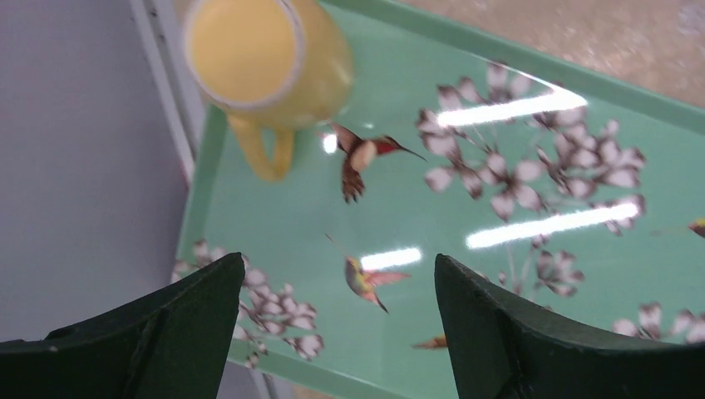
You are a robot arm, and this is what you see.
Is the green hummingbird tray @ (549,190) closest to the left or right edge of the photo?
Right
If the camera wanted to lean toward the green hummingbird tray @ (549,190), which way would it lean, right or left?
Right
